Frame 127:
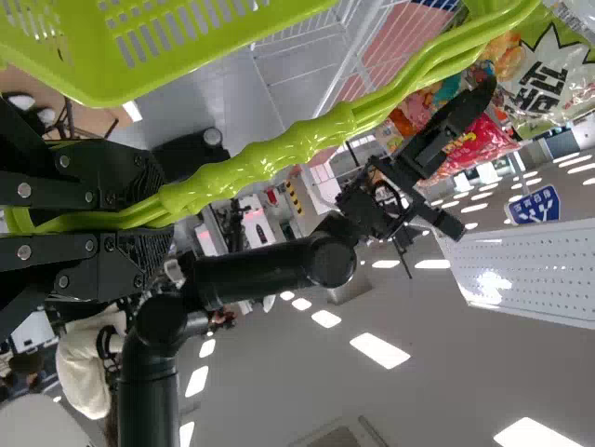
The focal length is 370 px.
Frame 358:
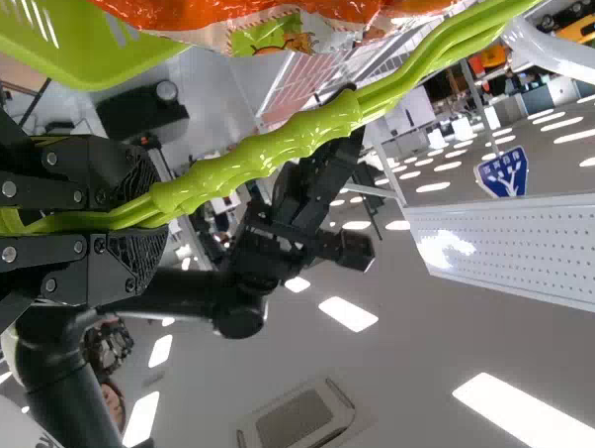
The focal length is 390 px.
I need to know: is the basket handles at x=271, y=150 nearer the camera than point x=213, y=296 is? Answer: yes
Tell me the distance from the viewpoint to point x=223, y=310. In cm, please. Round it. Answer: 51
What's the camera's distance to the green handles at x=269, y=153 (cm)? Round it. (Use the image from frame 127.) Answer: 17
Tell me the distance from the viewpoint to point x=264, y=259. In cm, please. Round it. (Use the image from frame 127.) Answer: 52
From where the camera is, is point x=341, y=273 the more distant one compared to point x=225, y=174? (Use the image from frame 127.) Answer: yes
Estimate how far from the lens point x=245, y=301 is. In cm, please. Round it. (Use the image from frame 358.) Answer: 50
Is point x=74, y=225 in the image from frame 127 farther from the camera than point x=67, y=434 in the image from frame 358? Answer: no
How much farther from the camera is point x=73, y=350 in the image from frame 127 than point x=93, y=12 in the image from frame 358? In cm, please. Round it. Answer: 149
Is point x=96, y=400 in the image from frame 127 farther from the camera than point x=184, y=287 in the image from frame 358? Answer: yes
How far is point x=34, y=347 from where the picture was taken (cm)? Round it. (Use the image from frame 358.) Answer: 47
